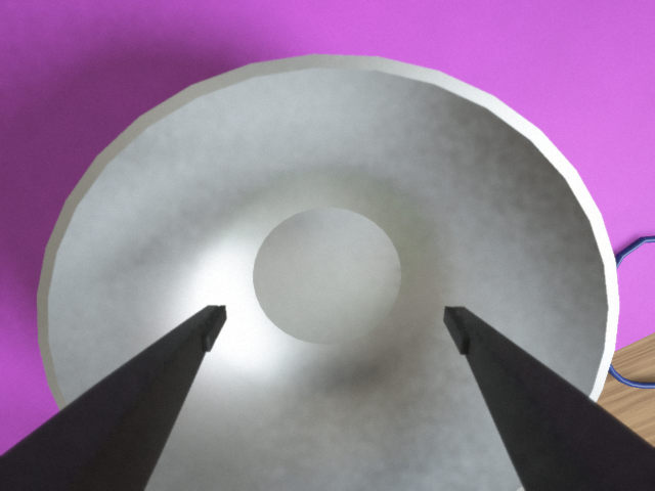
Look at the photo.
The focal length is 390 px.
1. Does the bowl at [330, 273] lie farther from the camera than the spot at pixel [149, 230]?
Yes.
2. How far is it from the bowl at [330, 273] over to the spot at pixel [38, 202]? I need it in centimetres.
Looks like 13.2 centimetres.
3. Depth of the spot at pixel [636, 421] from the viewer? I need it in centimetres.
The depth is 22.0 centimetres.
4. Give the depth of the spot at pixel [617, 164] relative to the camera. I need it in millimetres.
171 millimetres from the camera.
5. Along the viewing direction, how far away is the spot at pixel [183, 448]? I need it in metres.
The spot at pixel [183, 448] sits about 0.153 metres away.
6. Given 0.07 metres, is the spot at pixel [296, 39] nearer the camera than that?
No.
